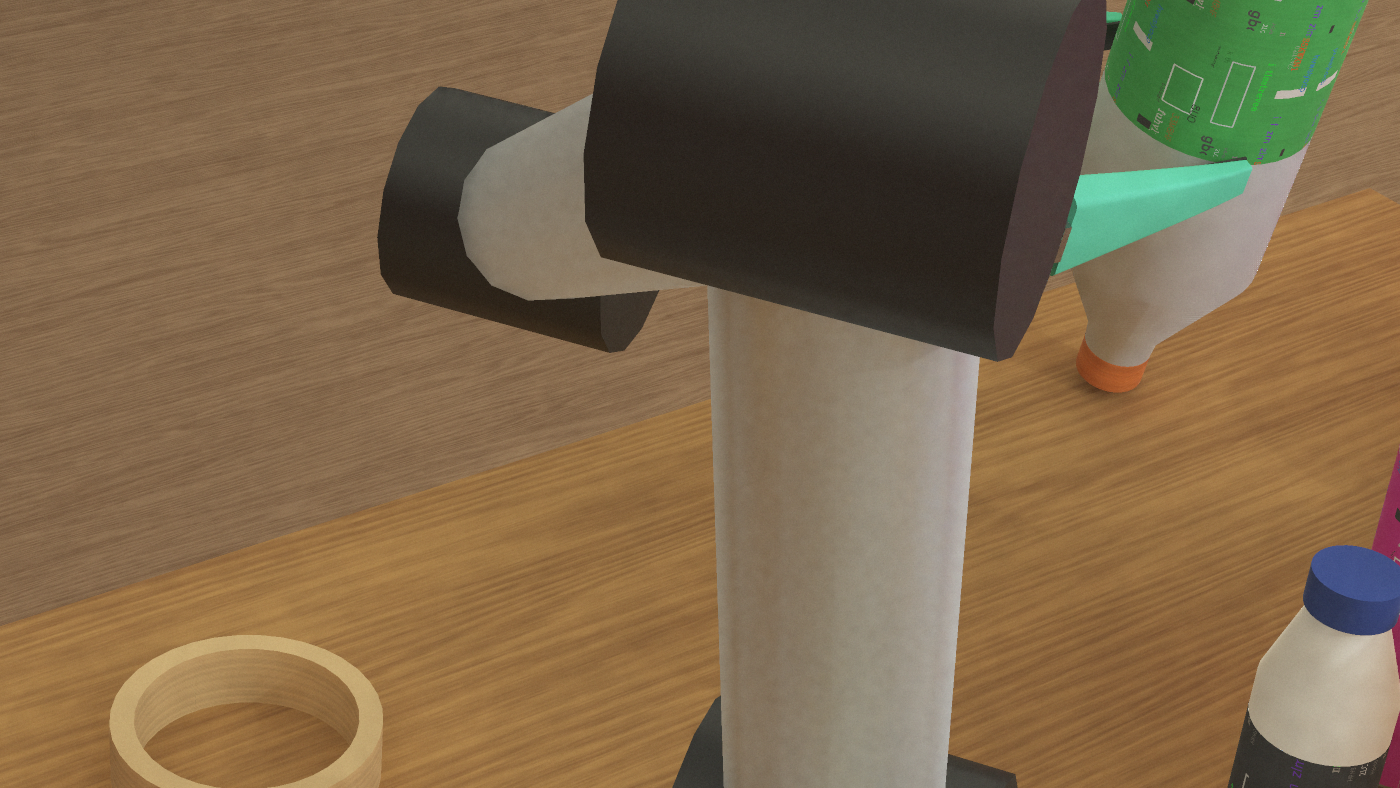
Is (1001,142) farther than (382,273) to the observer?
No

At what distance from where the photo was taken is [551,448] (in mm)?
2353

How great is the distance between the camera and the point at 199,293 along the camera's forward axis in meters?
2.52

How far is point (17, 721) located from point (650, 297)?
27.1 cm

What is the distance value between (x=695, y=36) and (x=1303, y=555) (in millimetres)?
663

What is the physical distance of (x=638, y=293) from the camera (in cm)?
100.3

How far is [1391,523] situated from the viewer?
966 millimetres

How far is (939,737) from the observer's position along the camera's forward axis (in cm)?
71.1

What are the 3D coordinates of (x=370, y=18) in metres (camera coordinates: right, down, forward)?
(-0.362, -0.413, 3.050)

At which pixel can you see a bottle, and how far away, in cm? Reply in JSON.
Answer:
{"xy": [1327, 681], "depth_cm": 86.6}

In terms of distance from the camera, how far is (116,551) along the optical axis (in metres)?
2.17

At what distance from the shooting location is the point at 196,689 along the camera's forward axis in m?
0.98

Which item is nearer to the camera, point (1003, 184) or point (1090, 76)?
point (1003, 184)

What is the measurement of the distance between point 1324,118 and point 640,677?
86.37 inches

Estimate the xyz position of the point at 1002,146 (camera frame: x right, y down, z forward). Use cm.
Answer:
(5.6, -4.6, 51.8)

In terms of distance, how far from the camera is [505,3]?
3117 millimetres

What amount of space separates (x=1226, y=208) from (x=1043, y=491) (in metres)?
0.14

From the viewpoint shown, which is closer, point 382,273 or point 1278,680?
point 1278,680
